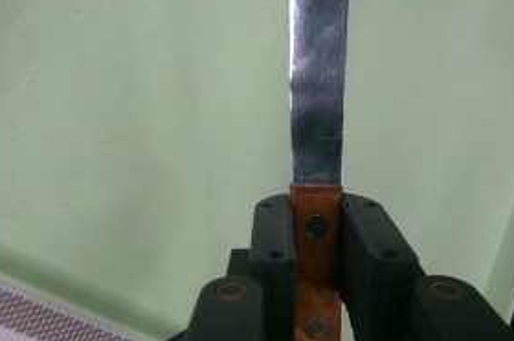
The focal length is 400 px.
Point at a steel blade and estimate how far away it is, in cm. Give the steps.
Pixel: (318, 90)
Edges: (290, 82), (344, 82)
Size in pixels = 344 - 290 = 54 px
Real size ≈ 1.2 cm
Depth = focal length × real size / size in pixels = 400 × 1.2 / 54 = 8.9 cm
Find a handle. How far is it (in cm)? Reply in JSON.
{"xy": [316, 255], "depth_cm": 9.7}
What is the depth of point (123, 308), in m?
0.153
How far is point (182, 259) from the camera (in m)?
0.162
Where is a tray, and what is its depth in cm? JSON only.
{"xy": [123, 118], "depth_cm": 16.1}
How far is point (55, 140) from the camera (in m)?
0.153
